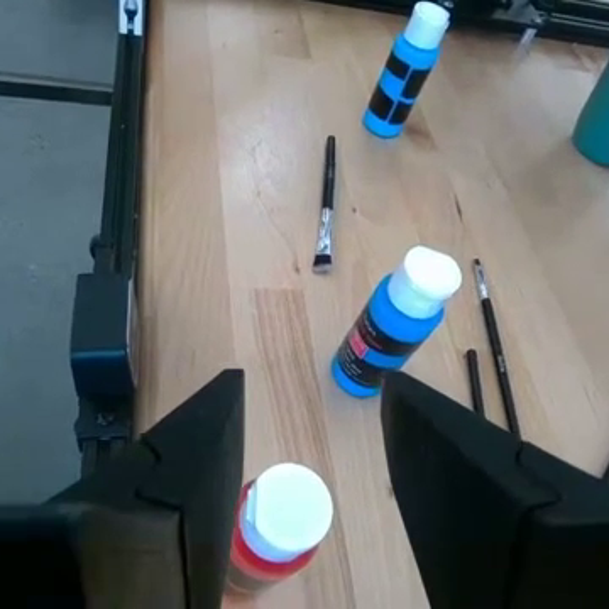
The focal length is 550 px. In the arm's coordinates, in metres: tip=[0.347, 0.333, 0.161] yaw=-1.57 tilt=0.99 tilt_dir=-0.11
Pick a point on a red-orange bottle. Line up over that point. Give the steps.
Red-orange bottle: pixel (278, 518)
Spot straight below the gripper: (264, 499)
Error right in the picture: about 0.005 m
Error up in the picture: about -0.005 m
Picture right, in the arm's axes = (cos(yaw), sin(yaw)) = (cos(-1.57), sin(-1.57)) = (0.001, -1.000)
Picture up, in the arm's axes = (-sin(yaw), cos(yaw)) = (1.000, 0.001)
Move = error right * picture right + error up * picture up = 0.005 * (0.001, -1.000) + (-0.005) * (1.000, 0.001) = (-0.005, -0.005) m
New position = tip + move = (0.347, 0.333) + (-0.005, -0.005) = (0.342, 0.328) m
Distance to move = sqrt((-0.005)^2 + (-0.005)^2) = 0.007 m
Lined up before moving (within 0.02 m)? 0.007 < 0.02, so yes
